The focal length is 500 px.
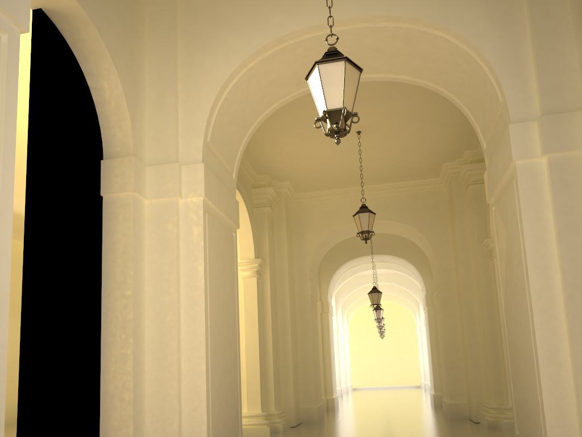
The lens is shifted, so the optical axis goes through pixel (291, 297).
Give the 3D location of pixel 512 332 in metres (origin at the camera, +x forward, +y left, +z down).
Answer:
(6.09, -2.71, 0.42)

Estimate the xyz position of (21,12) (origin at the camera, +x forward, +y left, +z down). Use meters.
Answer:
(3.05, 1.65, -1.75)

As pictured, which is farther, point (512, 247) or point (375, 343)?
point (375, 343)

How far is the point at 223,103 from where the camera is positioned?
6.49 meters

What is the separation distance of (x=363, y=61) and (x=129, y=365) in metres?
5.09

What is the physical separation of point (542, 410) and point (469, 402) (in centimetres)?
802

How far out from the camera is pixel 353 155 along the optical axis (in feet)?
40.1

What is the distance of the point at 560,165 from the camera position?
5.24m

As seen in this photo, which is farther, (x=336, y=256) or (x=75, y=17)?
(x=336, y=256)

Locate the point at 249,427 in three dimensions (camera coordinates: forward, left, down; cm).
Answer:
(1186, 98, 307)

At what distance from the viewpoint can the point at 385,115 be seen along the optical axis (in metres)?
10.4

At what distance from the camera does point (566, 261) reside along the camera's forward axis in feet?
16.7

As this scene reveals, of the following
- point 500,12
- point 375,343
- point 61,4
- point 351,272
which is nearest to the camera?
point 61,4

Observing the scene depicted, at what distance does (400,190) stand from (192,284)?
9.70 metres

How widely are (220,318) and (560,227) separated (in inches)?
159

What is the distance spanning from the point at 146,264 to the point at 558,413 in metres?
4.81

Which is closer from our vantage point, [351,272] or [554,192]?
[554,192]

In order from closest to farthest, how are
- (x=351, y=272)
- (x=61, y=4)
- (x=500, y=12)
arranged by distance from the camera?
1. (x=61, y=4)
2. (x=500, y=12)
3. (x=351, y=272)

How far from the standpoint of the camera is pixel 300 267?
47.7ft

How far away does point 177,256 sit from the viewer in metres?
5.94

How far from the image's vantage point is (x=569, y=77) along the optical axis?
210 inches

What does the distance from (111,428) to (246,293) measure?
7.24 m

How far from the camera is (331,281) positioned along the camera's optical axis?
62.9 feet
